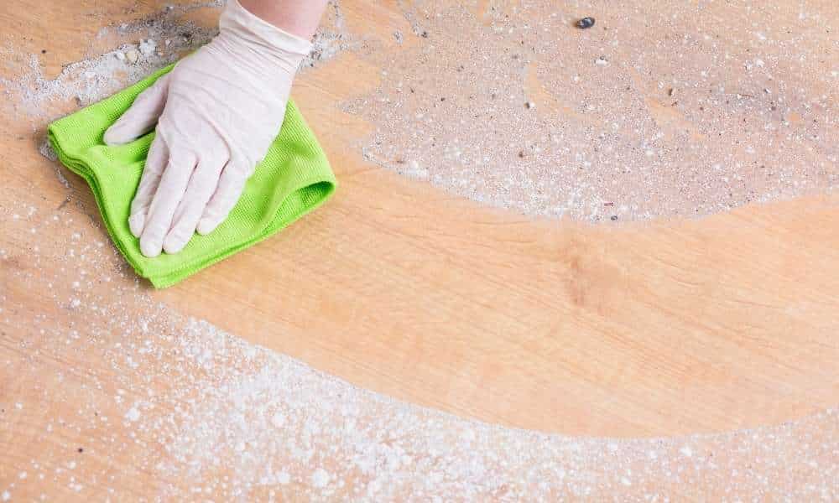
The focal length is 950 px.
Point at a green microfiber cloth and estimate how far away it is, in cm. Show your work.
Position in the image: (244, 224)
Opposite edges: (63, 163), (322, 201)
Size in pixels = √((322 - 63)² + (201 - 163)²) = 262 px
True size ≈ 19.5 cm
Distance = focal length × true size / size in pixels = 950 × 19.5 / 262 = 70.7 cm
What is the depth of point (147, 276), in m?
0.686
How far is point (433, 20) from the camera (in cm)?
79.3
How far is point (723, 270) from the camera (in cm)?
75.1
